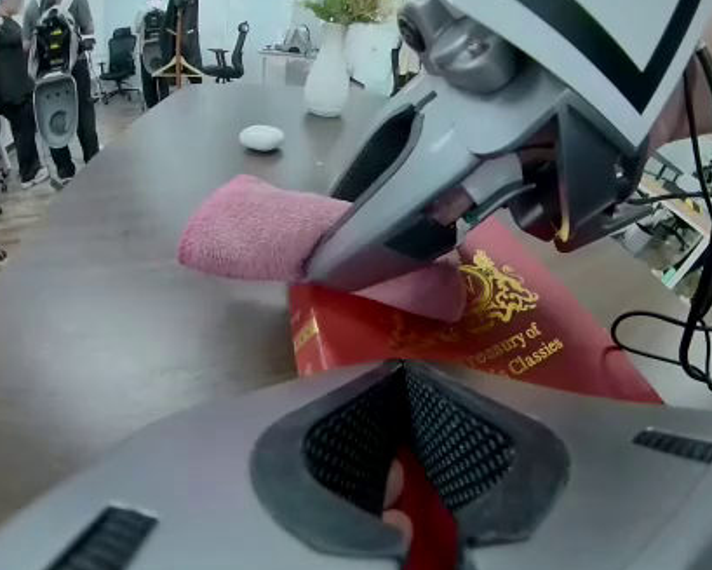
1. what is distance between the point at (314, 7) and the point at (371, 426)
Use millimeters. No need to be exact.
approximately 631 millimetres
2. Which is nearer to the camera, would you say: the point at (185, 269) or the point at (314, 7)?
the point at (185, 269)
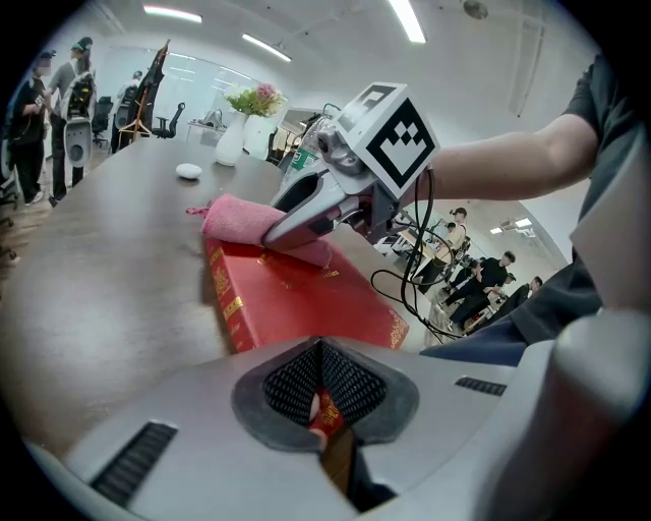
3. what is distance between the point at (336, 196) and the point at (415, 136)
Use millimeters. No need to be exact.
approximately 81 millimetres
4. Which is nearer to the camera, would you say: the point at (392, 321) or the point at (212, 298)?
the point at (212, 298)
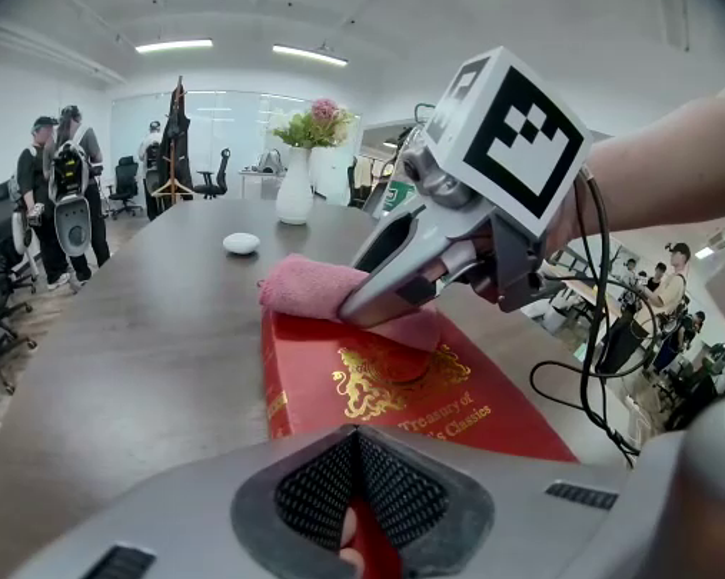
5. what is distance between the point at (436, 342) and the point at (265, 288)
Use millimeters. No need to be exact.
approximately 139 millimetres
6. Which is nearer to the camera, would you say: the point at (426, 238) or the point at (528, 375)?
the point at (426, 238)
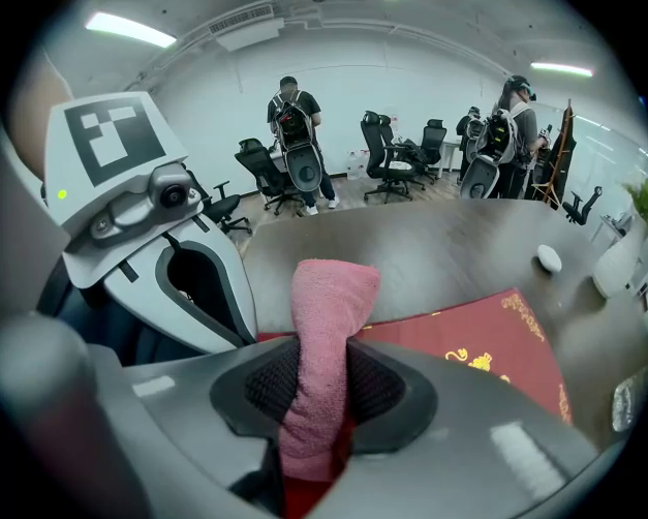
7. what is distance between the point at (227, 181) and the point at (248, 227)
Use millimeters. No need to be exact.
approximately 721 millimetres
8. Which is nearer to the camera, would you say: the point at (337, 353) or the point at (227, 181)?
the point at (337, 353)
